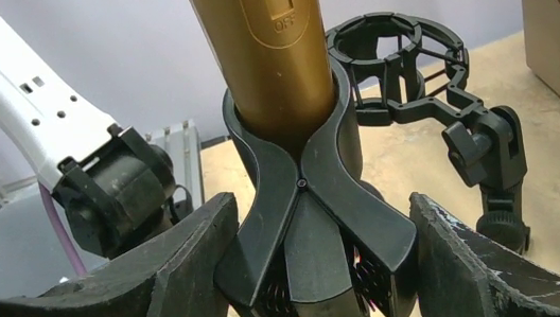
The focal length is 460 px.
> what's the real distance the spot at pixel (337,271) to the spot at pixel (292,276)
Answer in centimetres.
1.2 cm
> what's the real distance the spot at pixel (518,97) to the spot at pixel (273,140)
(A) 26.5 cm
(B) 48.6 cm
B
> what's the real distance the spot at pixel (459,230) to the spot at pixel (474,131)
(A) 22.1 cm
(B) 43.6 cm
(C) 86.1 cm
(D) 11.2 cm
D
